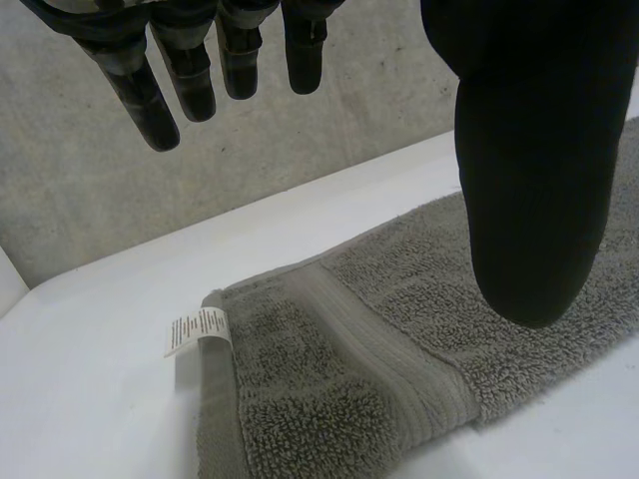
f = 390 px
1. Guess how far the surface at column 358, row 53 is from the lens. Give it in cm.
Around 66.8cm
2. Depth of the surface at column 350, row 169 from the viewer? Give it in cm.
Around 69.9cm
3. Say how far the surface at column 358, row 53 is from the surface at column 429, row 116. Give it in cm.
Around 17.9cm
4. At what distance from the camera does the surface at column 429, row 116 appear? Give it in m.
Around 0.738m
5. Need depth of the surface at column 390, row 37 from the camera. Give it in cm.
Around 67.6cm
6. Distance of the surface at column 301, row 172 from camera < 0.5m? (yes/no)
No
